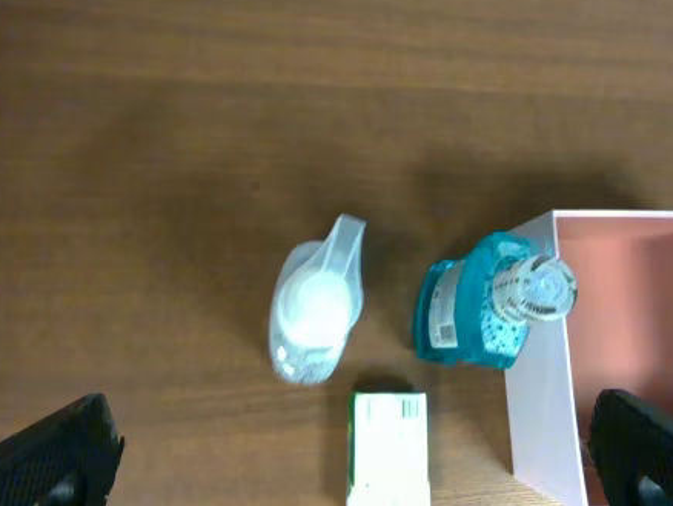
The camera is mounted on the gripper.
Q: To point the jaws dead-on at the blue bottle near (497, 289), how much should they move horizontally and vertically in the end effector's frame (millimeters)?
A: Right: 71 mm, then down: 62 mm
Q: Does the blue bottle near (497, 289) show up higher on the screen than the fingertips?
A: Yes
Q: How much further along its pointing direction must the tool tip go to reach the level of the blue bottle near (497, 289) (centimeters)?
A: 14.9 cm
